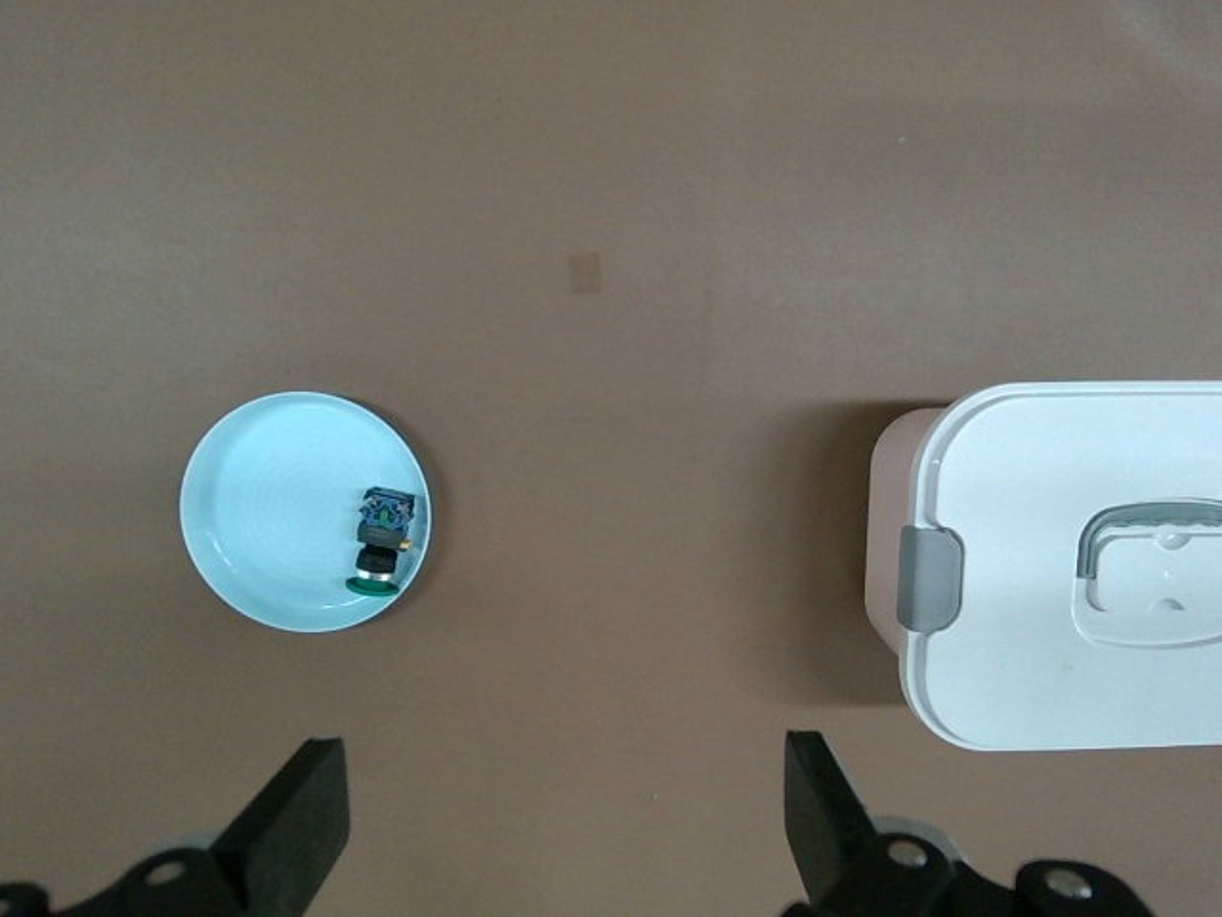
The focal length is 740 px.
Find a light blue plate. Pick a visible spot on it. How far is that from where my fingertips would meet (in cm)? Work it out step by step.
Where the fingertips would meet: at (570, 746), depth ~ 16.4 cm
Light blue plate: at (260, 514), depth ~ 56.7 cm
Ahead = object depth - fingertip depth = 56.7 - 16.4 = 40.3 cm
Right of the fingertips ~ -26.4 cm
Down from the fingertips ~ -2.5 cm
Straight-line distance = sqrt(ahead**2 + right**2 + down**2) = sqrt(40.3**2 + (-26.4)**2 + (-2.5)**2) = 48.2 cm
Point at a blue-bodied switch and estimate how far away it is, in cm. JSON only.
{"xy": [386, 535], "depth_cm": 54.8}
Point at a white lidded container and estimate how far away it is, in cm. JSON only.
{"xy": [1014, 658], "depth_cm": 45.8}
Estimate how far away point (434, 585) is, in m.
0.586
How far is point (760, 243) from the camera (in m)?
0.562
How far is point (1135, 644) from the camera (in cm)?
46.1
